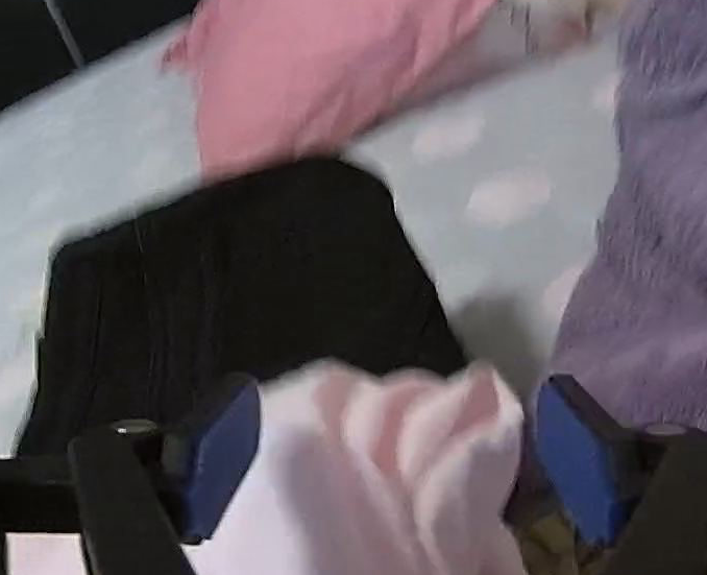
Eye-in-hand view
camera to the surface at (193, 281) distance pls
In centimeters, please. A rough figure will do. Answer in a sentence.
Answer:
The surface at (193, 281) lies at roughly 43 centimeters from the camera.
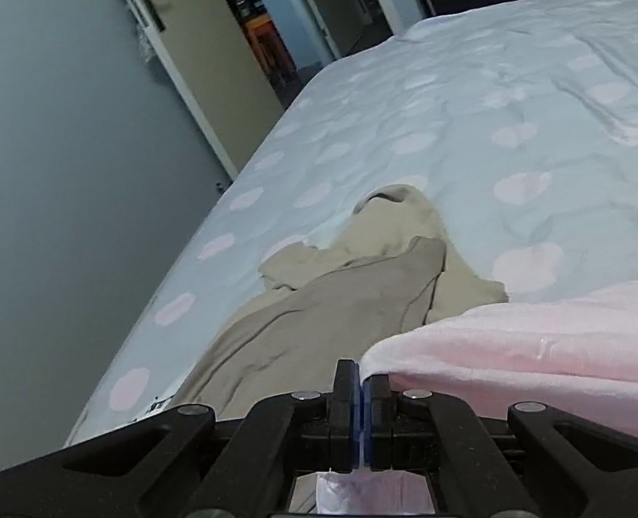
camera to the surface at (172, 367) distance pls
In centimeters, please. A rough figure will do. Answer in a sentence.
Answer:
The surface at (172, 367) lies at roughly 62 centimeters from the camera.
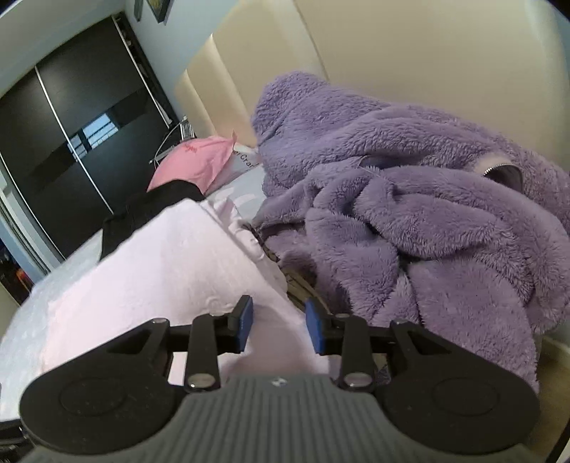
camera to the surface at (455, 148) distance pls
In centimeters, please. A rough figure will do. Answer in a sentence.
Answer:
The surface at (455, 148) lies at roughly 23 centimeters from the camera.
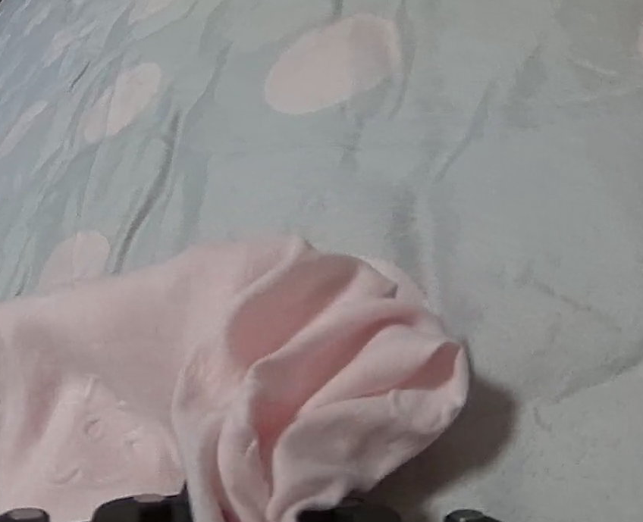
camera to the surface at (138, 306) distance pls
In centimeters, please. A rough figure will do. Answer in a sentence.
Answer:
The surface at (138, 306) lies at roughly 14 centimeters from the camera.
